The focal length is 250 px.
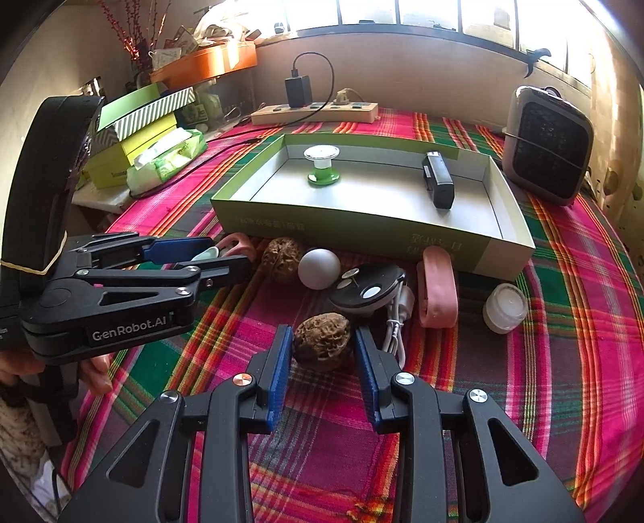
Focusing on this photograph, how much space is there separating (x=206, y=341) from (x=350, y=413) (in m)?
0.096

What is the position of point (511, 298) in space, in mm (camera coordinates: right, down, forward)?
(114, 17, 114)

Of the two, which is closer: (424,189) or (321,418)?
(321,418)

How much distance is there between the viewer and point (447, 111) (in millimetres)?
421

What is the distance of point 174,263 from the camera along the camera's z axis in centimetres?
17.5

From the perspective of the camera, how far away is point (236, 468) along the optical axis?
0.043 m

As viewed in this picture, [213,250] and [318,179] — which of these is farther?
[318,179]

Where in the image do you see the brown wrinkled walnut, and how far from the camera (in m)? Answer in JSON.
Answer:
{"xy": [321, 340], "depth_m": 0.106}

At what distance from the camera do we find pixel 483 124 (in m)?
0.396

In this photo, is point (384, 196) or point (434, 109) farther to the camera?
point (434, 109)

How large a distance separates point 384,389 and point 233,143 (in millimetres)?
437

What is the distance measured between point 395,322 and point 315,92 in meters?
0.610

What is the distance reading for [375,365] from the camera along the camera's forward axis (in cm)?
8.5

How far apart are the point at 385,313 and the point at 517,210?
0.133m

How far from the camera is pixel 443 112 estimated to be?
0.428 metres

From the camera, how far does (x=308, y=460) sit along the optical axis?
0.092 metres

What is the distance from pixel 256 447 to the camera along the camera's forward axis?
97 mm

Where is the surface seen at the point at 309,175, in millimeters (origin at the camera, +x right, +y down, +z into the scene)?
(-11, -98, 244)
